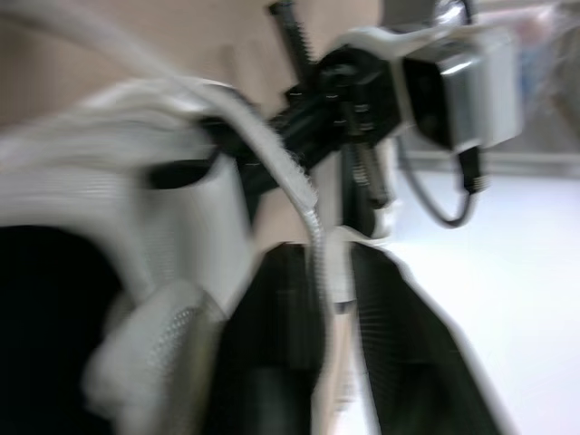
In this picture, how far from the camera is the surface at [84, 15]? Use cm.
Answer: 11.4cm
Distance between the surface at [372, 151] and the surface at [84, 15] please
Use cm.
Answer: 13.3cm
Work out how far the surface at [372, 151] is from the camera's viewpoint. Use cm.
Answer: 18.3cm
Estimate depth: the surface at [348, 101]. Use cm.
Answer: 17.0cm
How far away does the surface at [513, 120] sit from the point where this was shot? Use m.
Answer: 0.143m
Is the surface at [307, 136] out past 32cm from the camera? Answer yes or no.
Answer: No
